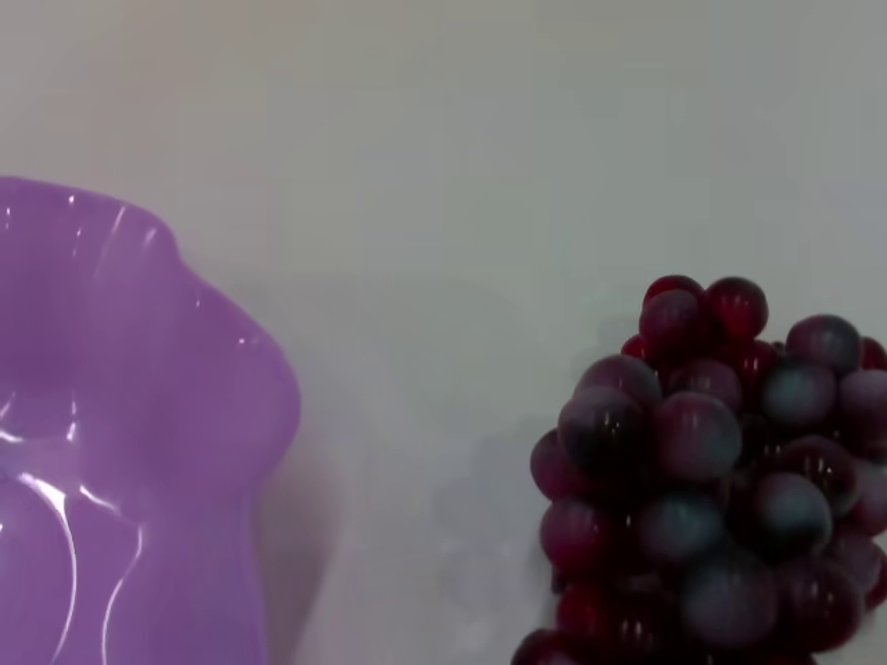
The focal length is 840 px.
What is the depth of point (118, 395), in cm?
23.1
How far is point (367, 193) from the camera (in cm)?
31.9
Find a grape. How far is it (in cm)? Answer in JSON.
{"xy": [708, 471], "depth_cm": 17.7}
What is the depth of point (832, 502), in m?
0.184
